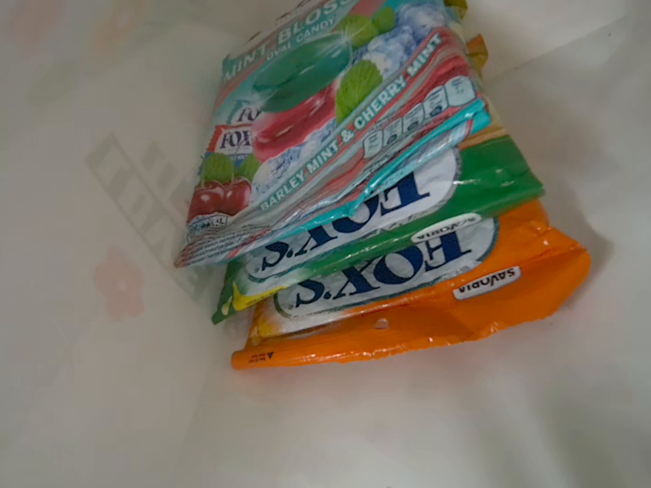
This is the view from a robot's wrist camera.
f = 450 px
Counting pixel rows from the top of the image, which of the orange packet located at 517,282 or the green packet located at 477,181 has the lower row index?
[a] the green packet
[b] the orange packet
a
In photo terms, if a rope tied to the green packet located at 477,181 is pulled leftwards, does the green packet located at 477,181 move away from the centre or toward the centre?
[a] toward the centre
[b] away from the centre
a
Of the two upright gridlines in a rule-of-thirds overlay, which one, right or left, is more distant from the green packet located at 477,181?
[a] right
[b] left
b
